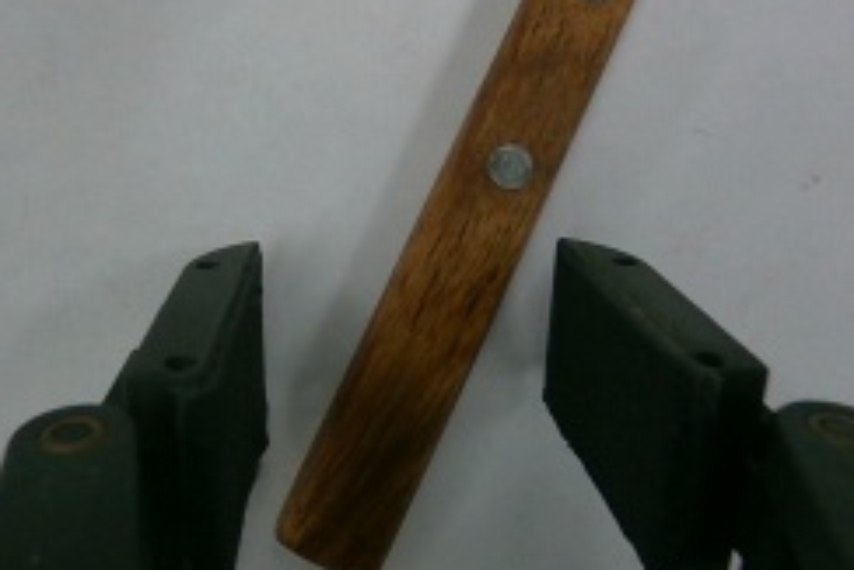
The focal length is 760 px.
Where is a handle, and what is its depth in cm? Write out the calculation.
Position in the image: (460, 239)
Edge pixels: (425, 213), (517, 256)
Size in pixels = √((517 − 425)² + (256 − 213)²) = 102 px
Actual size ≈ 1.4 cm
Distance from the camera = focal length × actual size ÷ size in pixels = 760 × 1.4 ÷ 102 = 10.4 cm
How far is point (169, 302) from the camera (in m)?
0.082
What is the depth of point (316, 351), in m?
0.113
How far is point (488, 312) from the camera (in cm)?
10.4
